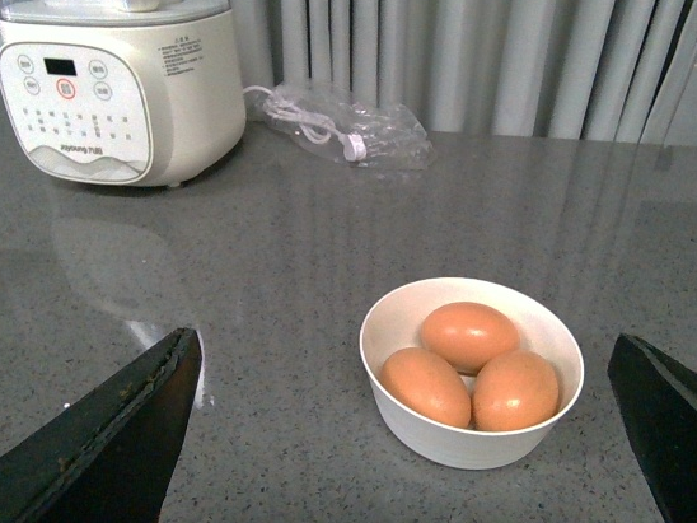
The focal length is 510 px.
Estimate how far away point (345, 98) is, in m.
0.68
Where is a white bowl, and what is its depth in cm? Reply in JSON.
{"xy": [389, 328], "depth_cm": 30.3}
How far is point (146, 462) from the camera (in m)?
0.08
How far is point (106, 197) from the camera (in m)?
0.51
